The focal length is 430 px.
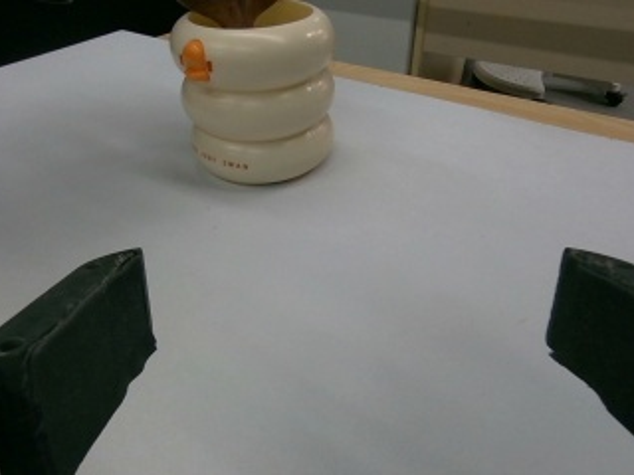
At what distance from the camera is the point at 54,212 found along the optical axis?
27.4cm

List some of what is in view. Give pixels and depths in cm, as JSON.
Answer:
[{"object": "cup", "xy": [254, 94], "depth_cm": 25.2}]

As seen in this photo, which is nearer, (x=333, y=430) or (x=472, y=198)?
(x=333, y=430)

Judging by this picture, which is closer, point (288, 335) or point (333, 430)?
point (333, 430)

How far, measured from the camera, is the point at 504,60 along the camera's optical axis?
4.330 ft

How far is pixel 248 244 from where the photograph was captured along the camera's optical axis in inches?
9.82

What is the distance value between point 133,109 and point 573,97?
6.283ft

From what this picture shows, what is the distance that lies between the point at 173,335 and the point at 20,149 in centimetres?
24.8

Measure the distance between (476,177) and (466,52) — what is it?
4.109 feet

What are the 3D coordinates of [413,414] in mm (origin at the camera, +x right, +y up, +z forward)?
(38, -70, 170)

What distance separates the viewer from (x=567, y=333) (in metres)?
0.086

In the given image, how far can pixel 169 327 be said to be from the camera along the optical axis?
0.668 ft

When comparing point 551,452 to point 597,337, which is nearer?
point 597,337

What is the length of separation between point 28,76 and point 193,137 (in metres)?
0.308

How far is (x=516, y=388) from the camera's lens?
0.178 m

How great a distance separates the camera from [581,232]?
0.252 metres

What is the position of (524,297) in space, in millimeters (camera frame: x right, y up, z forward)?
(103, -30, 215)

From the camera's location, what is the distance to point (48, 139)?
35.2 cm
